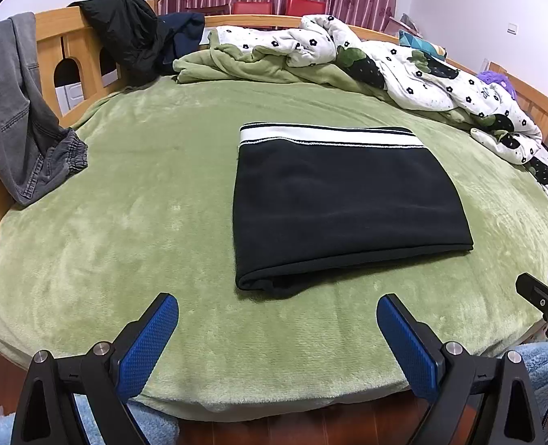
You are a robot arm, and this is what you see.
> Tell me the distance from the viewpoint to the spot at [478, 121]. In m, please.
About 0.645 m.
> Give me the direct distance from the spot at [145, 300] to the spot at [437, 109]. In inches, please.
About 38.2 in.
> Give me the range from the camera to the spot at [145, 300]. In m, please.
About 0.213 m.
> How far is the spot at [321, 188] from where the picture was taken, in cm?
About 30.2 cm.
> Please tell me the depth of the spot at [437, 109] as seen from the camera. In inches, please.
About 26.7 in.
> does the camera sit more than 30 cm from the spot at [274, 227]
No.
